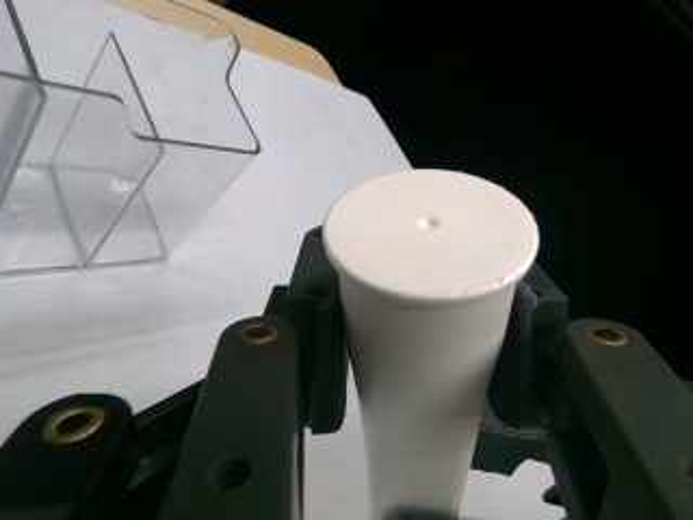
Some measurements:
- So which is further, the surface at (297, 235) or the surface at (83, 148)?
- The surface at (297, 235).
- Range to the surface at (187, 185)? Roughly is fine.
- ~193 millimetres.
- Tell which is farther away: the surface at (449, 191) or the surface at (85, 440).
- The surface at (449, 191).
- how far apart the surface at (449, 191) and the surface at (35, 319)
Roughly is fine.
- ~180 millimetres.
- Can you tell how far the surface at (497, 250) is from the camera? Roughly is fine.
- ~74 millimetres.
